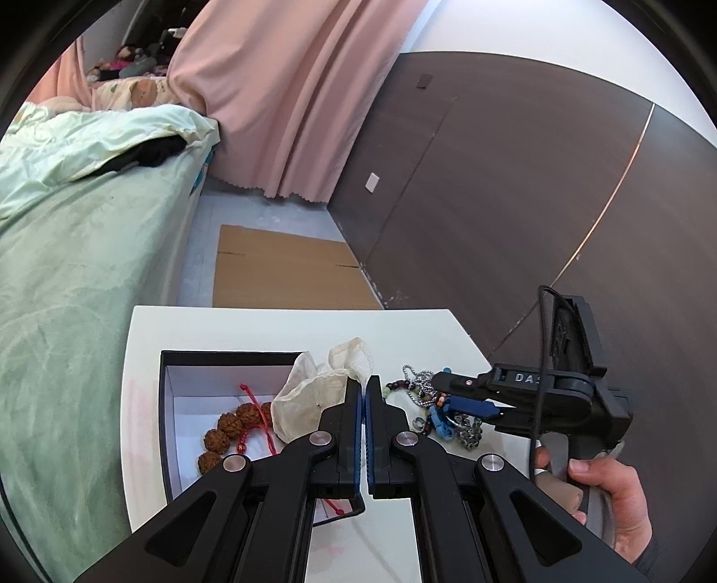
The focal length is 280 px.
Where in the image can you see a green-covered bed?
(80, 224)

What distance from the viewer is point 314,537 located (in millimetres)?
140

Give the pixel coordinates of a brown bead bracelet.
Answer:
(228, 425)

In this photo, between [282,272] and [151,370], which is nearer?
[151,370]

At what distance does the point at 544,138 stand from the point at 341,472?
2.915 ft

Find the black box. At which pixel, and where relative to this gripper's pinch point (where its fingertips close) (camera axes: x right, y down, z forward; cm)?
(166,403), offset (-11.8, 2.2, 0.1)

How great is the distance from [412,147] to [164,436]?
1.248 metres

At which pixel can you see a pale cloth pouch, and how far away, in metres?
(313,395), 0.126 metres

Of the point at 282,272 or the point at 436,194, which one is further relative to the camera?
the point at 282,272

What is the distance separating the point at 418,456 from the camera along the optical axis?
2.72 inches

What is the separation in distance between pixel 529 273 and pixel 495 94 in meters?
0.652

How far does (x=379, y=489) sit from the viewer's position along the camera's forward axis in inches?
2.57

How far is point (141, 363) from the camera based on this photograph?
0.171 m

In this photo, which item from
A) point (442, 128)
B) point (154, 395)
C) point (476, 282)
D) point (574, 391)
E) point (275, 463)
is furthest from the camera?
point (442, 128)

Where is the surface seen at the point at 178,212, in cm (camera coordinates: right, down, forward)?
(-39.1, -21.3, 47.3)

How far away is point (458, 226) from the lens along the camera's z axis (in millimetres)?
837

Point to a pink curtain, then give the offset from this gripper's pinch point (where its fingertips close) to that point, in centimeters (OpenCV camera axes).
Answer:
[291,90], offset (-35.0, -116.7, 91.4)

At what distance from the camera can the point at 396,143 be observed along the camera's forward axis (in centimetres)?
111.7

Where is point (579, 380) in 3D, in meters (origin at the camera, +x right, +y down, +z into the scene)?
(0.144, 0.045, 0.135)

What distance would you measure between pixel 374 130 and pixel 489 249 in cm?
102.1

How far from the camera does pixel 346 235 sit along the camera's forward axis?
4.825 feet

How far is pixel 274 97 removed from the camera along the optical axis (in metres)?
1.025
